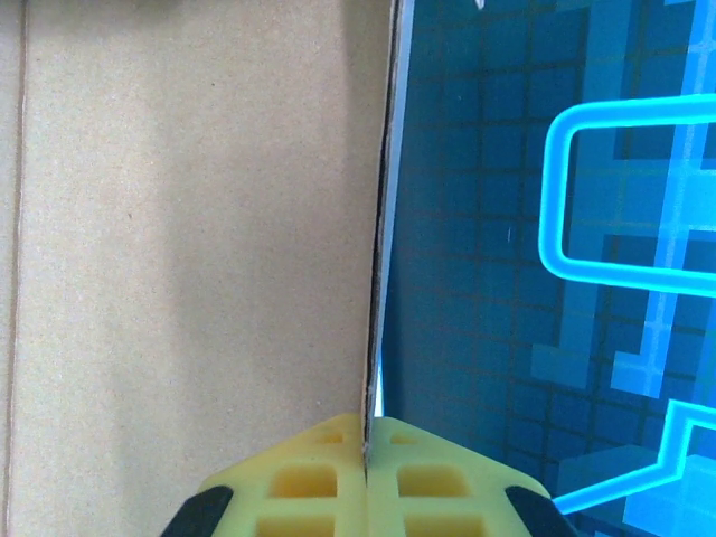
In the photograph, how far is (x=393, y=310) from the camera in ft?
1.479

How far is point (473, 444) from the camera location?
443 millimetres

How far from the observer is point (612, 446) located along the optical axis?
0.368m

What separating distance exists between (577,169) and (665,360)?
0.159 meters

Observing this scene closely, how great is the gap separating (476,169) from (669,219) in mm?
143

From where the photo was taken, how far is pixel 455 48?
0.344m

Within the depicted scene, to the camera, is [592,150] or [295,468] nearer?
[295,468]

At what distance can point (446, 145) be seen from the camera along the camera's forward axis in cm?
37.0

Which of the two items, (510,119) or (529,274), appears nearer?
(510,119)

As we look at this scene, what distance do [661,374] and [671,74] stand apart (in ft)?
0.702

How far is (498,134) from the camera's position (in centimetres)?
34.6

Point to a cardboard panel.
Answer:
(190, 246)

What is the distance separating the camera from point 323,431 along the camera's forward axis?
0.081 meters

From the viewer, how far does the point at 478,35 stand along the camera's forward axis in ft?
1.091

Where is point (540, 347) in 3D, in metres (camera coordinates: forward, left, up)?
(0.377, -0.156, -0.064)

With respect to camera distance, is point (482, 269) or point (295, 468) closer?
point (295, 468)

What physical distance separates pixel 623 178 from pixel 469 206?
0.379 ft

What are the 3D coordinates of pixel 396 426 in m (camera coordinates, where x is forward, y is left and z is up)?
(0.084, -0.007, -0.029)
